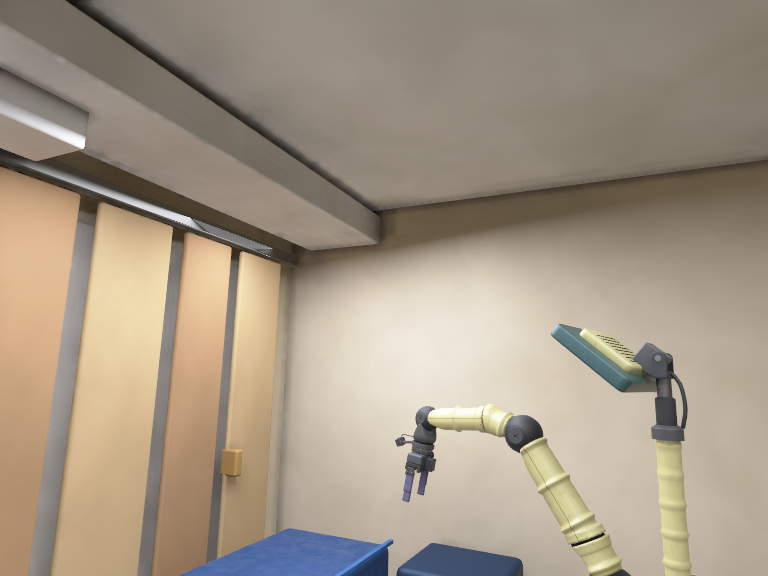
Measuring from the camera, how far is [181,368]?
5.812 ft

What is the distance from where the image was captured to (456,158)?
186.8cm

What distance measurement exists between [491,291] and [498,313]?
0.330 ft

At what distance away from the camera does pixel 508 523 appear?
1973 mm

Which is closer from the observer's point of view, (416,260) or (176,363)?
(176,363)

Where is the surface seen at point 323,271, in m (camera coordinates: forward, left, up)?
(2.545, 0.307, 0.084)

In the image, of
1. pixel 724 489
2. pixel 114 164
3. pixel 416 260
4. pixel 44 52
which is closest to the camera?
pixel 44 52

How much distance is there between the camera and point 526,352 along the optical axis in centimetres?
205.5

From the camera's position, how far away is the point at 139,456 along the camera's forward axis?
5.249 ft

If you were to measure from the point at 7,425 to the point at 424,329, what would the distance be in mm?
1516

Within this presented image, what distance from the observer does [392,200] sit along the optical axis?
232.6 cm

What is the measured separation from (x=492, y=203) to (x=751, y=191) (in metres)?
0.944

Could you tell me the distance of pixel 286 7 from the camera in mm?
1123

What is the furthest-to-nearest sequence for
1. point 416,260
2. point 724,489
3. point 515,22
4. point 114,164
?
1. point 416,260
2. point 724,489
3. point 114,164
4. point 515,22

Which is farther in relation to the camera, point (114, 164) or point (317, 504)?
point (317, 504)

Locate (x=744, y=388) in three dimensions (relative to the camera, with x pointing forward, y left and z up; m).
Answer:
(1.727, -1.241, -0.346)

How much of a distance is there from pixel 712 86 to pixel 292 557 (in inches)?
74.75

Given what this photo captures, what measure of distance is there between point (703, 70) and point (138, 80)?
4.720 ft

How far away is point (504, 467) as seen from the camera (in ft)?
6.612

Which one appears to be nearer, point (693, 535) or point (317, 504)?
point (693, 535)

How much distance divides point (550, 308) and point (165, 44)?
63.56 inches

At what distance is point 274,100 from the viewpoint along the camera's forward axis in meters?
1.504

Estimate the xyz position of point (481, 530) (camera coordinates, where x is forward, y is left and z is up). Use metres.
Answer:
(2.011, -0.391, -0.972)
